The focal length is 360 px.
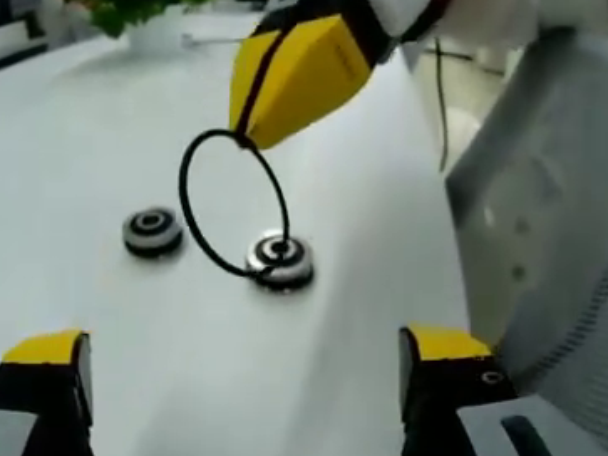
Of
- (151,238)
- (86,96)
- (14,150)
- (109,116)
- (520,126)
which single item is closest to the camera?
(151,238)

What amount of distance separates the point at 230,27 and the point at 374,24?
49.17 inches

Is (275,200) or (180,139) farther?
(180,139)

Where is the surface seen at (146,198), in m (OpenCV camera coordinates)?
(-0.134, -0.023, 0.282)

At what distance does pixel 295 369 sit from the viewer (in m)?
0.178

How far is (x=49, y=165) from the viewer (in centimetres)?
31.2

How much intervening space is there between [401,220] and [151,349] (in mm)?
207

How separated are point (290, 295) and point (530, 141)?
0.237 m

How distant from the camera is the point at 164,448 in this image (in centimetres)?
13.3

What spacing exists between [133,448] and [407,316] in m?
0.167

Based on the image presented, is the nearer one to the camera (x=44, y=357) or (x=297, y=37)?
(x=44, y=357)

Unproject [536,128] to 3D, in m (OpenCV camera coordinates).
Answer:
(0.205, -0.073, 0.251)

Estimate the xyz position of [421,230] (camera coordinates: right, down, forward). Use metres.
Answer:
(0.095, 0.004, 0.277)

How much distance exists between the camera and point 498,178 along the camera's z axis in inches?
11.60

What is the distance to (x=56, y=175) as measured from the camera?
0.296m

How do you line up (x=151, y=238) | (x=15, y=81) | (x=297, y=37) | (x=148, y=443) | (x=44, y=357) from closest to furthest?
(x=44, y=357) → (x=297, y=37) → (x=148, y=443) → (x=151, y=238) → (x=15, y=81)

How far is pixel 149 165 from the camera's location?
12.79 inches

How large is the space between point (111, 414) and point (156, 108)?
426mm

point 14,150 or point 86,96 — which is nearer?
point 14,150

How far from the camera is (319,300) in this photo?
216 millimetres

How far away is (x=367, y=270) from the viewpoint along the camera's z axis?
0.783 ft

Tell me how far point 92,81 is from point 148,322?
1.978 feet

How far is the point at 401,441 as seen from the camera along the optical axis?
14.8 centimetres
